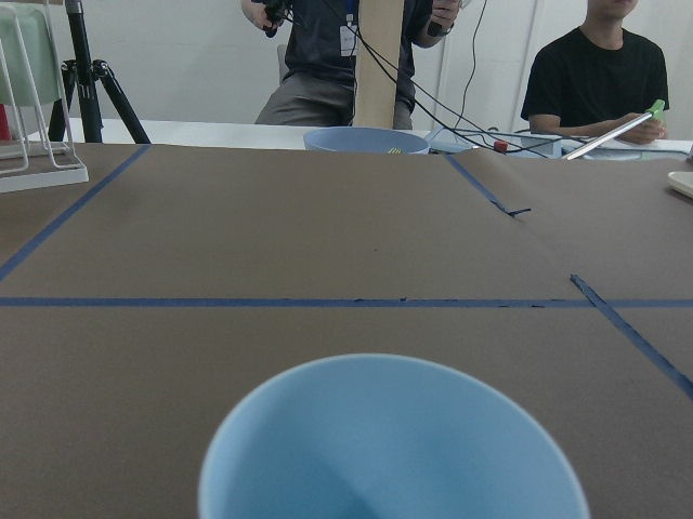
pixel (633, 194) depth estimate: 581 millimeters
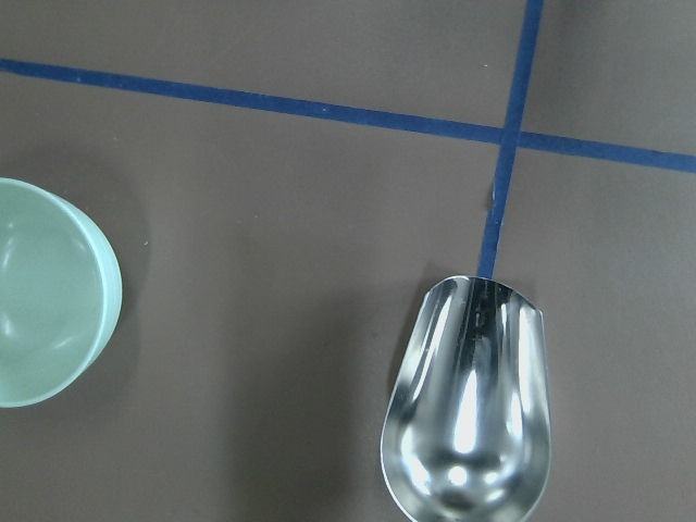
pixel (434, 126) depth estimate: 316 millimeters
